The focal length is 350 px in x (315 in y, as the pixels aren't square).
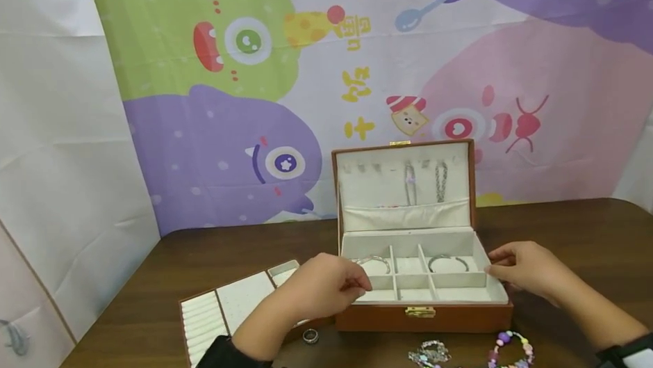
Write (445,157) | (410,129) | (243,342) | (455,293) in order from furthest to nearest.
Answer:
(410,129) → (445,157) → (455,293) → (243,342)

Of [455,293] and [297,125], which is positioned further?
[297,125]

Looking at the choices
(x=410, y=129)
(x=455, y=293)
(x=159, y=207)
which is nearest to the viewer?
(x=455, y=293)

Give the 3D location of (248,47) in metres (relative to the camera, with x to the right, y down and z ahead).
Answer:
(-0.134, -0.260, 0.600)

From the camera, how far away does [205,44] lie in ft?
1.96

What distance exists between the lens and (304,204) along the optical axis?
776mm

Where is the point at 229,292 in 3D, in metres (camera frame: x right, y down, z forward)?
(-0.159, 0.198, 0.569)

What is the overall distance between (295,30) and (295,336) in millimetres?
534

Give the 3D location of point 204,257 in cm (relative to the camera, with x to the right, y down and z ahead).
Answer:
(-25.6, 17.0, 72.4)

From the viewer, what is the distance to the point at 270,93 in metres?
0.64

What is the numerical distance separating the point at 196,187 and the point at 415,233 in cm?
47.1

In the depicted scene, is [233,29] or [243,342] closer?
[243,342]

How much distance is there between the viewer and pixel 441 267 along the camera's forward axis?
591 mm

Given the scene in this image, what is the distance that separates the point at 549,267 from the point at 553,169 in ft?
1.22

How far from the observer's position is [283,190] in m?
0.76

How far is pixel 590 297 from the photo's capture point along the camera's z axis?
378mm

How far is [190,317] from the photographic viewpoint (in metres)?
0.53

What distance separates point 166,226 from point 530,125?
2.545 feet

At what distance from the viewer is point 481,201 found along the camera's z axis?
29.95 inches

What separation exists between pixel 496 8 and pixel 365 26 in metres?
0.20

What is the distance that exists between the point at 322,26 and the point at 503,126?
1.232ft

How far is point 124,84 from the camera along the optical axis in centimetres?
62.8

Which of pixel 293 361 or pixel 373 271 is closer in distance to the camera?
pixel 293 361
